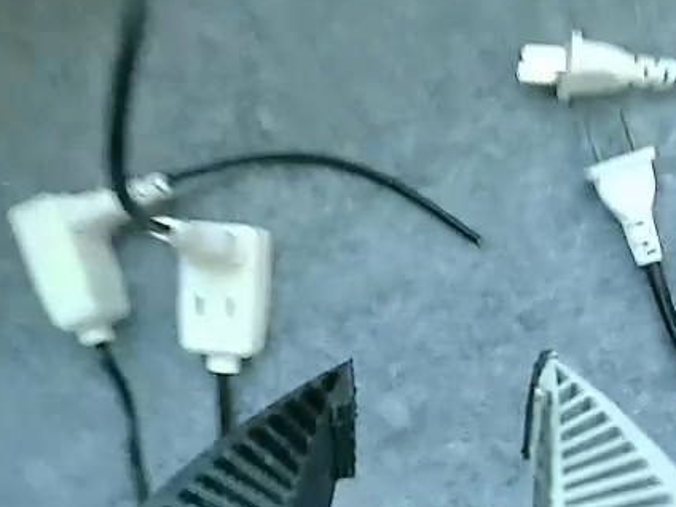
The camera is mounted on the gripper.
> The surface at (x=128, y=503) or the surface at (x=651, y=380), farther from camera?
The surface at (x=128, y=503)
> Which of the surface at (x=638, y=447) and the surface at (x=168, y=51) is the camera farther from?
The surface at (x=168, y=51)
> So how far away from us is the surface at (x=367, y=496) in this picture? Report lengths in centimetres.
27.2 centimeters
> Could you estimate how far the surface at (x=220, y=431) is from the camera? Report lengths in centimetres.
28.2 centimeters
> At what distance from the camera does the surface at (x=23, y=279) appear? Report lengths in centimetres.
30.8 centimeters
